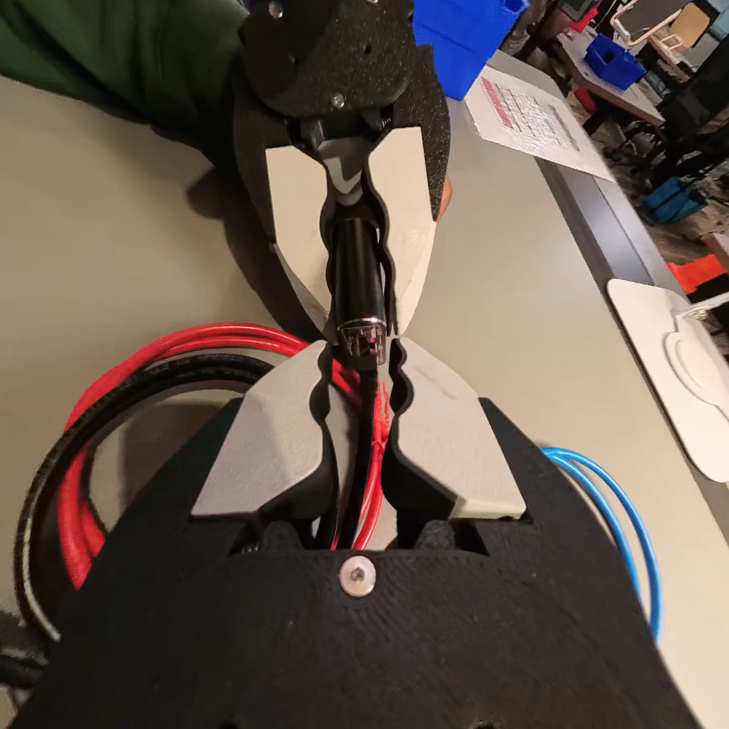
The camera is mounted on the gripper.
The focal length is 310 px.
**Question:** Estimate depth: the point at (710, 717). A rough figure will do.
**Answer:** about 19 cm

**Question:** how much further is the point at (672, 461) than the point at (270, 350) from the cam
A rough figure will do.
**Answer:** about 9 cm

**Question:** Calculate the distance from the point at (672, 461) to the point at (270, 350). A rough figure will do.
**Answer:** about 35 cm

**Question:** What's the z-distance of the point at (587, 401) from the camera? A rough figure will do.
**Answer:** about 26 cm

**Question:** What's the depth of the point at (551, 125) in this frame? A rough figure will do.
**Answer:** about 51 cm

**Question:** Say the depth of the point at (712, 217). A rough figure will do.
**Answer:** about 367 cm

